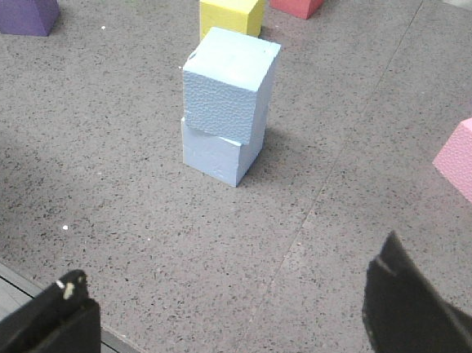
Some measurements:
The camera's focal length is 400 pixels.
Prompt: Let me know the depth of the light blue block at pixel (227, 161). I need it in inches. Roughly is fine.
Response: 14 in

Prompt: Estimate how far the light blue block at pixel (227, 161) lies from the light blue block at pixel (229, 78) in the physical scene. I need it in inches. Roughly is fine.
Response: 3 in

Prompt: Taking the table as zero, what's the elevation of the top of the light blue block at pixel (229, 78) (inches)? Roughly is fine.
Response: 5 in

